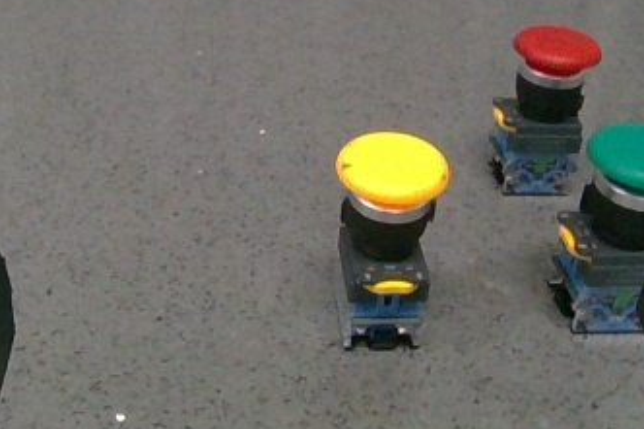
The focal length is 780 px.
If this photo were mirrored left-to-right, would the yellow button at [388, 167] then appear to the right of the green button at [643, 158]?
Yes

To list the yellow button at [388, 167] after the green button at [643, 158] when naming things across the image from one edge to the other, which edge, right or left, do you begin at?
Right

